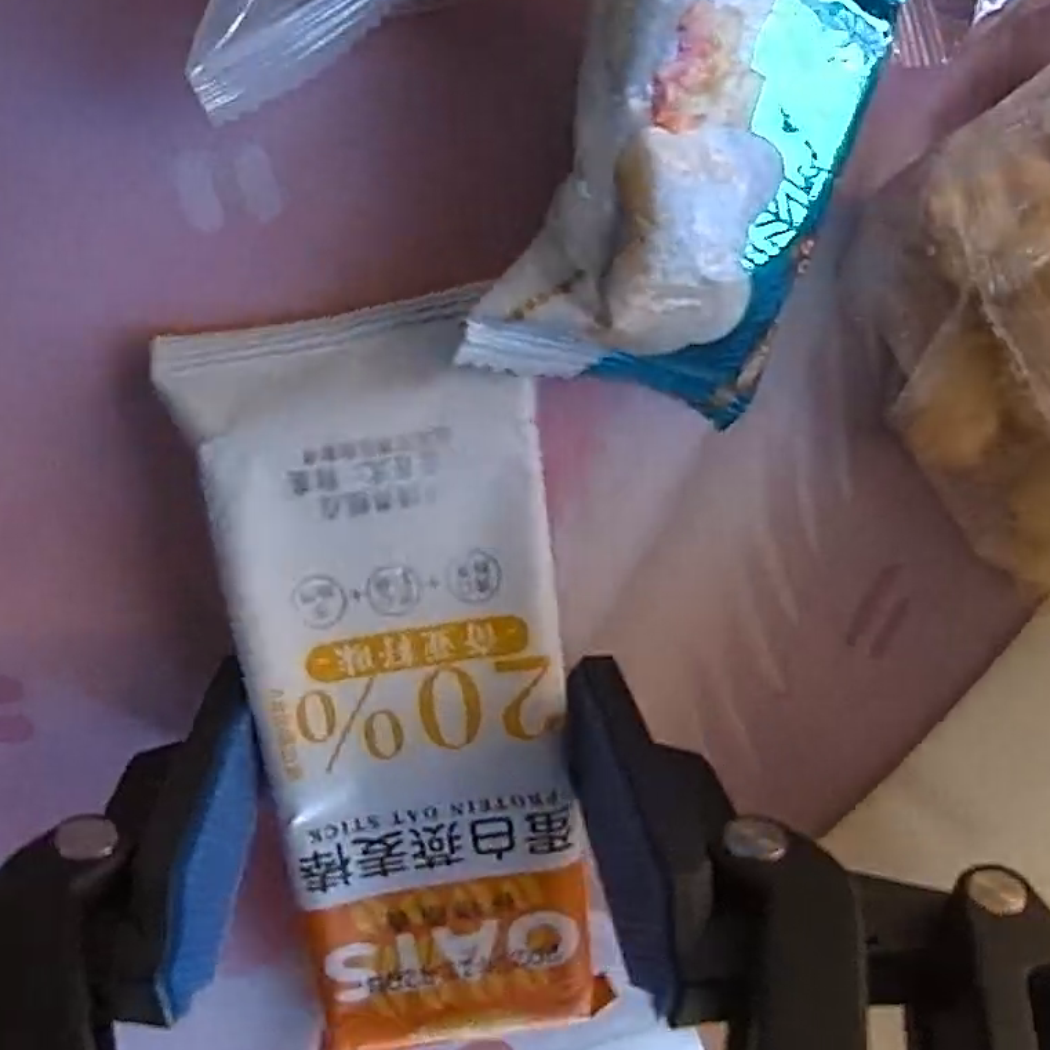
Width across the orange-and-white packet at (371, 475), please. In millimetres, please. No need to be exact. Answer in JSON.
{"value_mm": 40}
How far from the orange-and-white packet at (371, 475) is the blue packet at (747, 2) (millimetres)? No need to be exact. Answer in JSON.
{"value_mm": 74}
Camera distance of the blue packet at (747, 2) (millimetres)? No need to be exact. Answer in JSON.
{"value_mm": 84}
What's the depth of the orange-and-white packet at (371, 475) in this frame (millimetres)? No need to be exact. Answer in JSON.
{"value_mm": 103}
